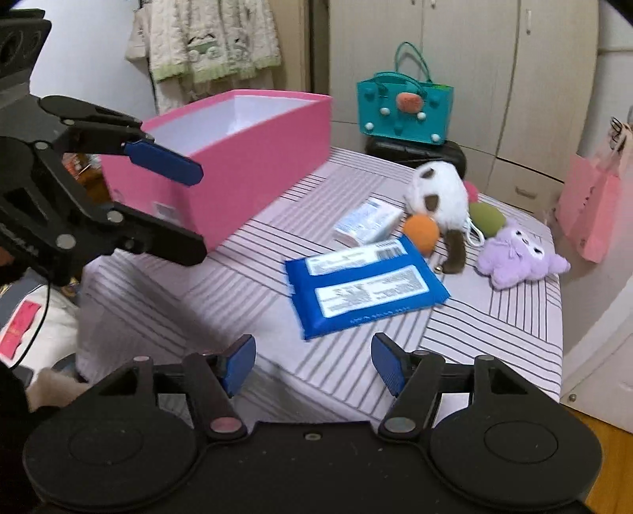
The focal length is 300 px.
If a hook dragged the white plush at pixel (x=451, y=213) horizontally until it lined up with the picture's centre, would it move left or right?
Left

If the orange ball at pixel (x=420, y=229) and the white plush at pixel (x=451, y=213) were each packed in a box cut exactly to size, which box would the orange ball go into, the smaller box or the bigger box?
The smaller box

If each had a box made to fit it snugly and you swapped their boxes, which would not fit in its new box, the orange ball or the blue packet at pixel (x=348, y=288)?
The blue packet

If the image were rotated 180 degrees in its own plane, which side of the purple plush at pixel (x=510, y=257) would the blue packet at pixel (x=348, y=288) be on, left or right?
Right

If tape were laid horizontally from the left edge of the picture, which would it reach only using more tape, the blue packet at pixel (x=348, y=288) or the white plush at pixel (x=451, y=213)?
The white plush

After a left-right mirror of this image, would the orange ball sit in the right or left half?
Left

